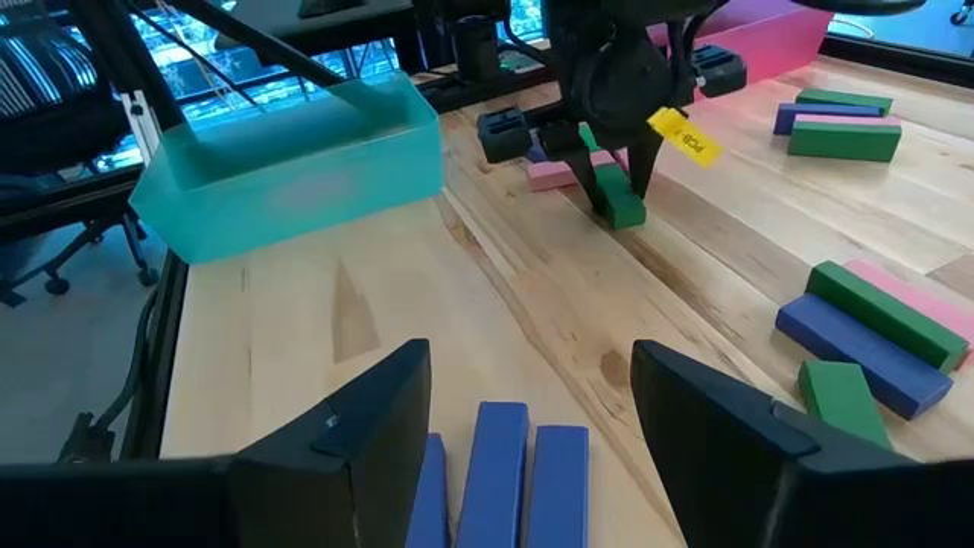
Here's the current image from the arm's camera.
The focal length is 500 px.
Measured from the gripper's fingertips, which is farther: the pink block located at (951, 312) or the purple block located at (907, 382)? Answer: the pink block
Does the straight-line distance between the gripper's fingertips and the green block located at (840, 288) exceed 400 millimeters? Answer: no
